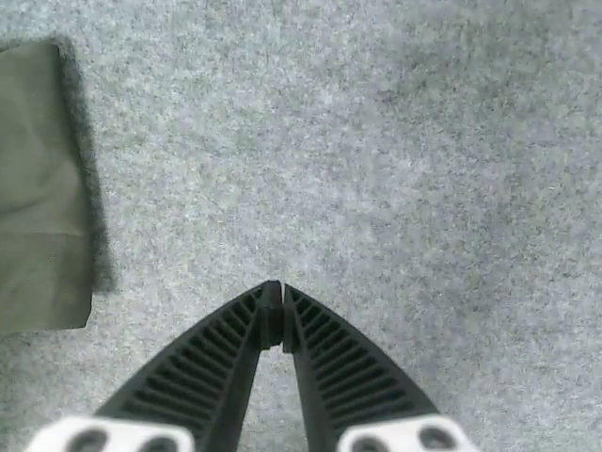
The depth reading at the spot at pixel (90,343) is 264mm.
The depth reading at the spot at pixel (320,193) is 241mm.
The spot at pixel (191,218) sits 245mm from the camera.
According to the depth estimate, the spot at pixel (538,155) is 234mm from the camera.
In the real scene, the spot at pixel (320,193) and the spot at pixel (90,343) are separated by 170mm, point to point.
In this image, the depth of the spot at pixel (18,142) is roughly 235mm.
